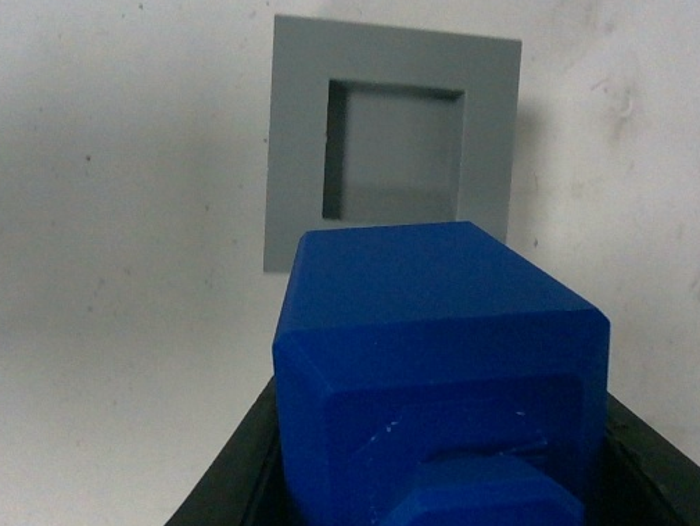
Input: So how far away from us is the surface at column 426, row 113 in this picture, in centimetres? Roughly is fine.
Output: 21 cm
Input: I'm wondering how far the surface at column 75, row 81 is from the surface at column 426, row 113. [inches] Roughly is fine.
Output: 7 in
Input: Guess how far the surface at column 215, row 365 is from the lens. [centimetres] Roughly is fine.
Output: 28 cm
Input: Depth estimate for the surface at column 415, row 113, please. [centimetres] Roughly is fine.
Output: 21 cm
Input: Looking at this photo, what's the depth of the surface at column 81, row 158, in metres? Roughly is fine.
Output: 0.26 m
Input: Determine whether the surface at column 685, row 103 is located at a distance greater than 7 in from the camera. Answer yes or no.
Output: Yes
